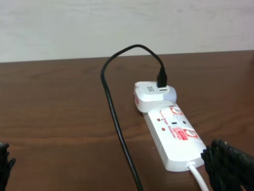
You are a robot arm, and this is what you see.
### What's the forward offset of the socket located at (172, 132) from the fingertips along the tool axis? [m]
0.176 meters.

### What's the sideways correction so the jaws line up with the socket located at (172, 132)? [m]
Right: 0.105 meters.

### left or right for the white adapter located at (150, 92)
Right.

